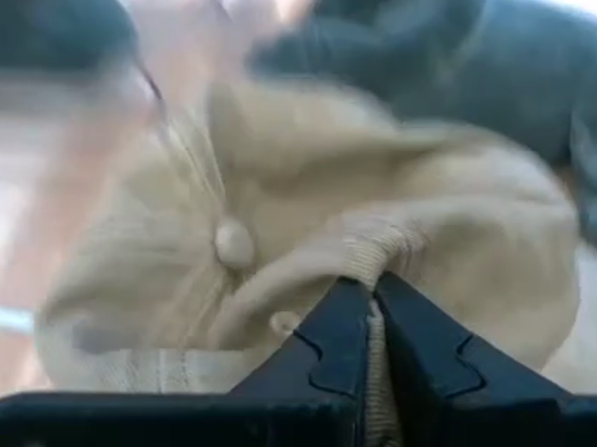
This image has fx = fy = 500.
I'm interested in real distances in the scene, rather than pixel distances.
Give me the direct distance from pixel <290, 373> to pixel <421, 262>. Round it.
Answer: about 0.06 meters
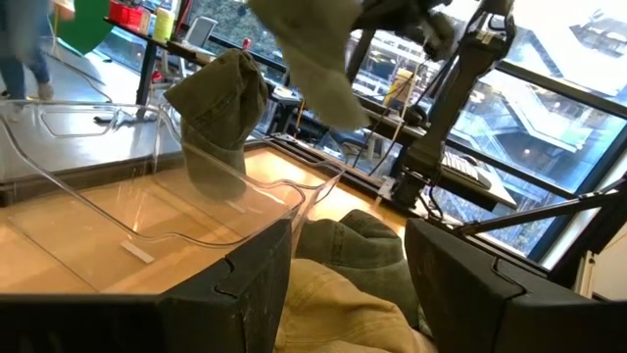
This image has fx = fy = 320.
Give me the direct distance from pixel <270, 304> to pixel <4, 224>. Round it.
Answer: about 0.35 meters
